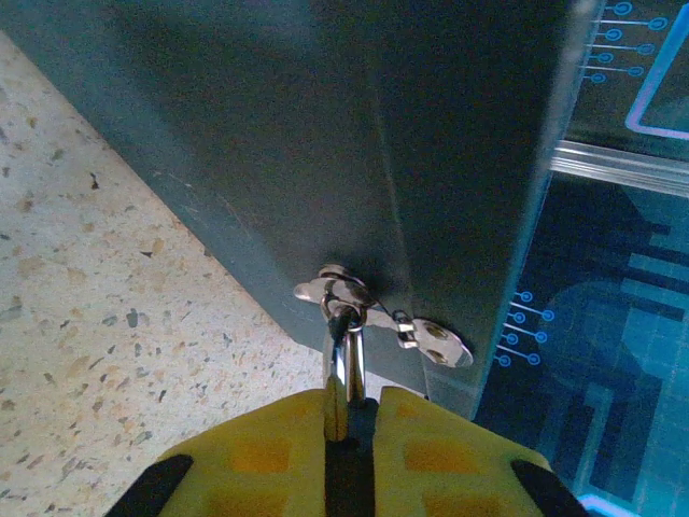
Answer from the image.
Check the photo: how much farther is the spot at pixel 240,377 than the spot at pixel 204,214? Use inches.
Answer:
2.7 inches
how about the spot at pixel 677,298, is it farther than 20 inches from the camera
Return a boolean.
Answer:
true
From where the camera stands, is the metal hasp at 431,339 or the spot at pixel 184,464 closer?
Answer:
the spot at pixel 184,464
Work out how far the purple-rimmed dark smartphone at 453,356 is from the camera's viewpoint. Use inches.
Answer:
purple-rimmed dark smartphone not found
